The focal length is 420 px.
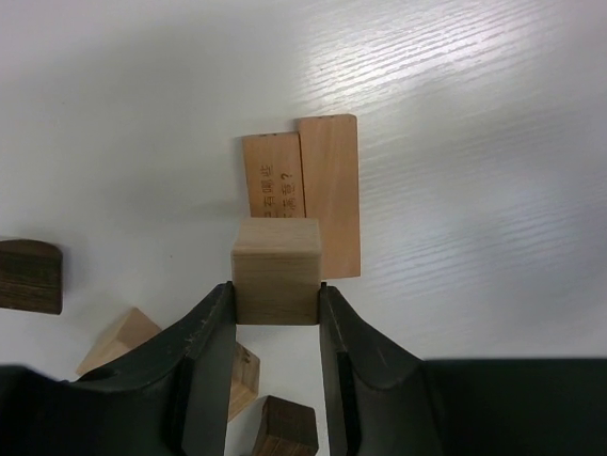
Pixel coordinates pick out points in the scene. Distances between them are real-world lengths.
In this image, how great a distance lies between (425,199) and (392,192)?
0.02 m

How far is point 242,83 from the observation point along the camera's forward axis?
0.18 m

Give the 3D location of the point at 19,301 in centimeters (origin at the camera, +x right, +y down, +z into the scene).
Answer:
(-13.3, 3.5, 19.1)

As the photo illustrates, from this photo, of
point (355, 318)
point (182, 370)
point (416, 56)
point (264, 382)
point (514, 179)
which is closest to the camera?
point (182, 370)

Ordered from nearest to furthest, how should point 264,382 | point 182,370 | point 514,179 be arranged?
point 182,370 → point 514,179 → point 264,382

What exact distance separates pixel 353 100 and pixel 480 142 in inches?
2.47

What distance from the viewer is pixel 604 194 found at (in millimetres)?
207

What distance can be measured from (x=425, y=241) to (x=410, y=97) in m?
0.07

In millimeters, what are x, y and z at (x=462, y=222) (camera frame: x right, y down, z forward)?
(79, -3, 208)

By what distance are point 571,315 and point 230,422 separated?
20.2 centimetres

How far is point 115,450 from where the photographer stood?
0.182 feet

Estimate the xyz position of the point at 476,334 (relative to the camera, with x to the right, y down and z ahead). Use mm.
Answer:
(95, 59, 230)

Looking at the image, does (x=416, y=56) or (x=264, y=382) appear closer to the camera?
(x=416, y=56)

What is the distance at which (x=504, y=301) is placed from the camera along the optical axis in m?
0.22

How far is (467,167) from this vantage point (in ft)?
0.65

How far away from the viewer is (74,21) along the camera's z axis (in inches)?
6.70

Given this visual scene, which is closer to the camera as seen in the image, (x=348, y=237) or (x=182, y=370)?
(x=182, y=370)

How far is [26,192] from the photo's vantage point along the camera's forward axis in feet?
0.63

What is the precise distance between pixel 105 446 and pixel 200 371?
3.8cm

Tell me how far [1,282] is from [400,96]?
0.656ft

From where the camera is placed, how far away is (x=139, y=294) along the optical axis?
212 millimetres

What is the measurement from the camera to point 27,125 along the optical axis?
182mm
